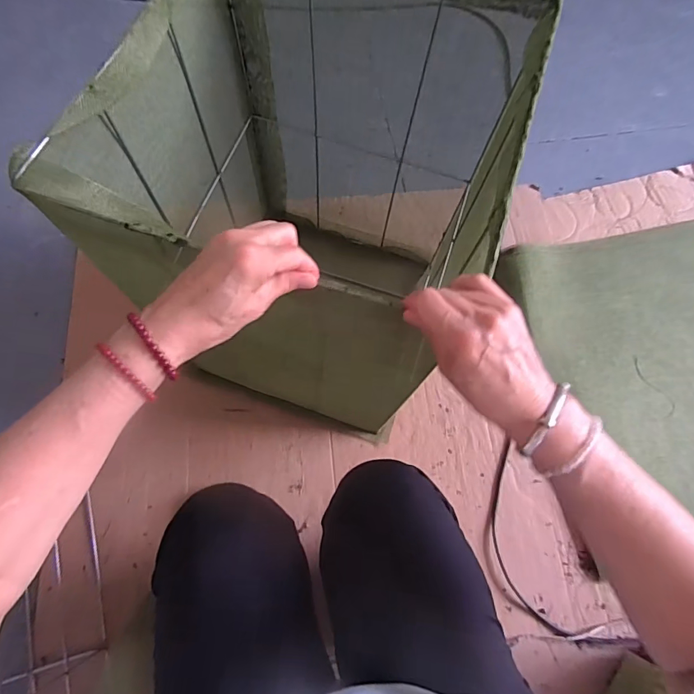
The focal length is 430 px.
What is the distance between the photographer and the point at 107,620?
0.74 metres

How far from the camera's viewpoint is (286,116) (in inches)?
28.34

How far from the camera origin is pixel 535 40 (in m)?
0.45

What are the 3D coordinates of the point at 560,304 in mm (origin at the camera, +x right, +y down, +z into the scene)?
(455, -93, 950)

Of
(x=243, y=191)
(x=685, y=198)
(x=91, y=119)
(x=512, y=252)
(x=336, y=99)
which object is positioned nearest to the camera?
(x=91, y=119)

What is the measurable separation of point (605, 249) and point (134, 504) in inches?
44.51

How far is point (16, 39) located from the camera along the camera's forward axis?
3.745 feet

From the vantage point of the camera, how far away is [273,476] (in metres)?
0.83

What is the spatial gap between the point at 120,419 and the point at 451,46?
1.904 ft

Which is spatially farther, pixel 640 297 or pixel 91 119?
pixel 640 297

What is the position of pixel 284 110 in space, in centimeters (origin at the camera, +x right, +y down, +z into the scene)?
(-10.6, -39.5, 70.9)

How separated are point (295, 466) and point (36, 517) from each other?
60.1cm

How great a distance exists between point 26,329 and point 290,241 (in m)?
0.98

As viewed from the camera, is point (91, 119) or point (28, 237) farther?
point (28, 237)

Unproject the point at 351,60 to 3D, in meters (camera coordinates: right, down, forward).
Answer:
(0.005, -0.398, 0.594)

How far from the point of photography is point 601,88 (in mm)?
1145

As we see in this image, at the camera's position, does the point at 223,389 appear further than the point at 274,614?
Yes

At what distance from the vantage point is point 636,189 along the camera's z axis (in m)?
1.08

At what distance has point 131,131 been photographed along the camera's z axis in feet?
1.52

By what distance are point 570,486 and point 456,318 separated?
146 mm

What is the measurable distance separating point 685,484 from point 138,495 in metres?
1.02

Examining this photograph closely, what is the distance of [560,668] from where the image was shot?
0.76 m

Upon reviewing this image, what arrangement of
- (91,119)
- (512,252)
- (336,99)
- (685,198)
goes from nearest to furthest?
1. (91,119)
2. (336,99)
3. (512,252)
4. (685,198)
